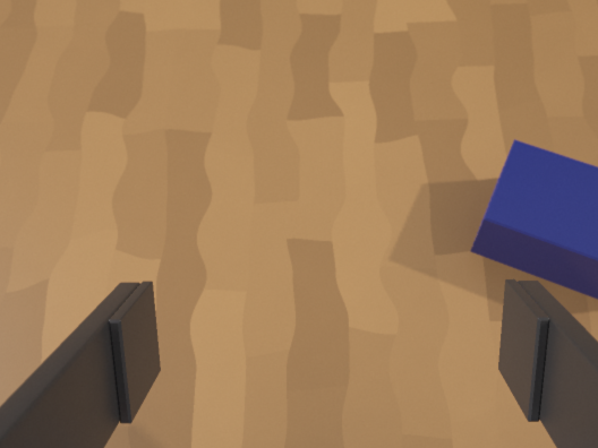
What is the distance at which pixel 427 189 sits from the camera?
0.853 feet

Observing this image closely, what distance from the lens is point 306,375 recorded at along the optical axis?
22.7 cm

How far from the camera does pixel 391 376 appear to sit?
8.82 inches

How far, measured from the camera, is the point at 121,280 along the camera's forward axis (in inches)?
9.89

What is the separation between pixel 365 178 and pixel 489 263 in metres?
0.065

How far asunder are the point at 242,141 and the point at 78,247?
0.085 metres

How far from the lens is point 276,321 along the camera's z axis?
0.779ft

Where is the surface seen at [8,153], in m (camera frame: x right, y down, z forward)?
(-0.134, -0.032, 0.286)

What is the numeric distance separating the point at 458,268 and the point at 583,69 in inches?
4.88

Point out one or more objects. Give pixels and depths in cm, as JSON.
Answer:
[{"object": "block", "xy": [574, 224], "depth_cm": 21.5}]

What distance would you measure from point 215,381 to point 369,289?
70 mm

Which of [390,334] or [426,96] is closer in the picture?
[390,334]

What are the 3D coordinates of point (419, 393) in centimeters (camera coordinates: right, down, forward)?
(4.5, 6.3, 22.0)

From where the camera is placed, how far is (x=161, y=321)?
0.241 meters

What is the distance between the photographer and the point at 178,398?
227 millimetres

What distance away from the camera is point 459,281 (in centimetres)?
23.9
